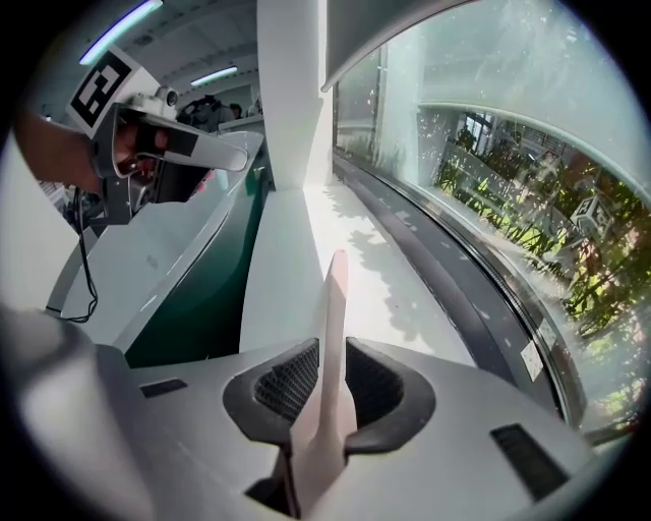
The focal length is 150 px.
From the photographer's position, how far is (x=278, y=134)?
397 millimetres

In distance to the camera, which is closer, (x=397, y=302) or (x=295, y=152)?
(x=397, y=302)

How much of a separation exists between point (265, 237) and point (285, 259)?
9.3cm

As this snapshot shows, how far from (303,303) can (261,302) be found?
6.3 cm

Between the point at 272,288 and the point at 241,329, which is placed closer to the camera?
the point at 241,329

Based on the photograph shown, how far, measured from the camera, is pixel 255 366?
0.065 m

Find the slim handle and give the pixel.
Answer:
(334, 305)

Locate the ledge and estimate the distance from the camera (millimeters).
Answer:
[381, 281], 236 millimeters

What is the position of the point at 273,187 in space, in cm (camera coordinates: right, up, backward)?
(-21.1, 28.7, -54.4)

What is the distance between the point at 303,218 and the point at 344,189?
0.231m

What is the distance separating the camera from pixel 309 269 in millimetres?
258

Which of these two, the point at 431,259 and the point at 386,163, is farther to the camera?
the point at 386,163

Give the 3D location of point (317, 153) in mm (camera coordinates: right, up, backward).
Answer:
(-34, 374, -465)

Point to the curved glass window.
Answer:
(508,204)

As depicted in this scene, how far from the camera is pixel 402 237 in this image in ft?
0.908

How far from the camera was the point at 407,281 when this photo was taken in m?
0.234

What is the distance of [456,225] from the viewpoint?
0.829 feet

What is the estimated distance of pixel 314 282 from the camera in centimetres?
23.9

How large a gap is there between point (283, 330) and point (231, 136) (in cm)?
111.3

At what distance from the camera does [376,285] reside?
0.759 ft
